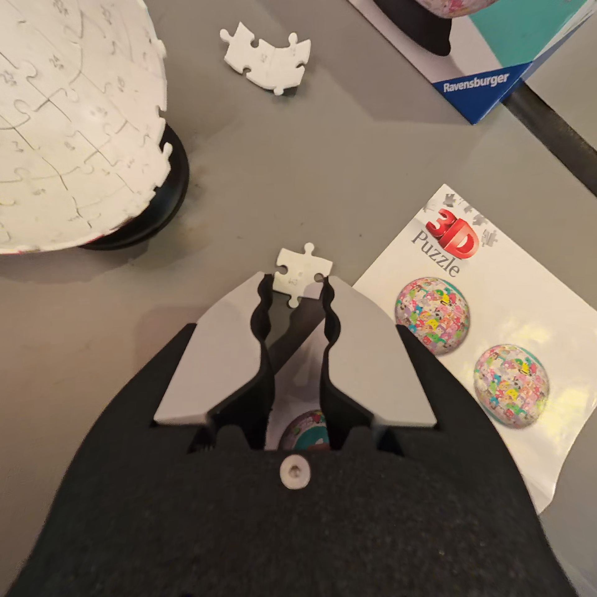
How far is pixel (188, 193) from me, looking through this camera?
5.9 inches
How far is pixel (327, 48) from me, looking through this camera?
6.5 inches
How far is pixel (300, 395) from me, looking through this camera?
5.4 inches
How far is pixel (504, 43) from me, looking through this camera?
4.9 inches
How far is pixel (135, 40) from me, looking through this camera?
4.3 inches
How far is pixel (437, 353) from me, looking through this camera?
5.6 inches
